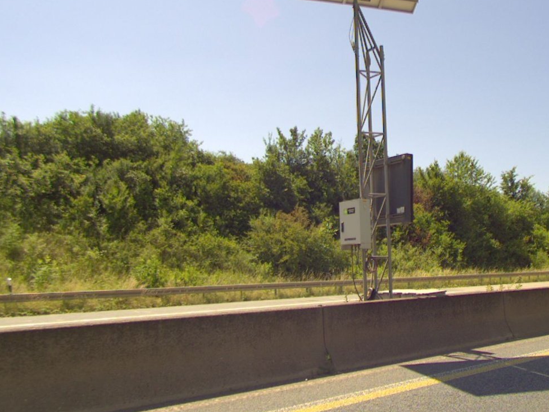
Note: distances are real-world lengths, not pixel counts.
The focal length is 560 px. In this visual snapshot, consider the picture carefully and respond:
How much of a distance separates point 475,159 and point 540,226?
30.7ft

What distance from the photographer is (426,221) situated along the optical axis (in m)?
44.0

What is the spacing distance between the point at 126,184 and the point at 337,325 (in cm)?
2765

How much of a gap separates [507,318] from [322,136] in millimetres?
36038

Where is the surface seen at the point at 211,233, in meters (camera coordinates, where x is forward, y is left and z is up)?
(33.97, 3.68, -1.60)

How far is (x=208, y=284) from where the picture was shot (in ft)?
86.3

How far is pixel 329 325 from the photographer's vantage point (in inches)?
271

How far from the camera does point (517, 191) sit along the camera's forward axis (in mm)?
57482

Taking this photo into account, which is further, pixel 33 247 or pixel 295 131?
pixel 295 131

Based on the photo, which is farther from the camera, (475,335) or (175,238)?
(175,238)

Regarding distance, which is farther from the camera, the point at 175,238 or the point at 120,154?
the point at 120,154

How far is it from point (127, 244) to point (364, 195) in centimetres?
2310

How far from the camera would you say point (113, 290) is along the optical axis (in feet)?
77.1

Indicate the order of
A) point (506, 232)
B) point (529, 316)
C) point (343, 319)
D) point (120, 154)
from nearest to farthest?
point (343, 319)
point (529, 316)
point (120, 154)
point (506, 232)

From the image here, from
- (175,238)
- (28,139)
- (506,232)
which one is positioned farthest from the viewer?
(506,232)

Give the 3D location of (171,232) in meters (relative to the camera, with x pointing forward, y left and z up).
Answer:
(33.22, 5.85, -1.52)

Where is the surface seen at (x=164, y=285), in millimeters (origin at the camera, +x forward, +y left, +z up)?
(26931, 5120, -3610)

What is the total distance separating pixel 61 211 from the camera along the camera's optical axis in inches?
1223

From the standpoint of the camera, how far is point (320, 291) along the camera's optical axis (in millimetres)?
29014

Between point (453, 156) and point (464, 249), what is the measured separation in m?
12.4

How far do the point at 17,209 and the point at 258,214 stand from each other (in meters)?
14.2

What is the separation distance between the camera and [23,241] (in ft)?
93.6

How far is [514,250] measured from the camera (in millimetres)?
48716
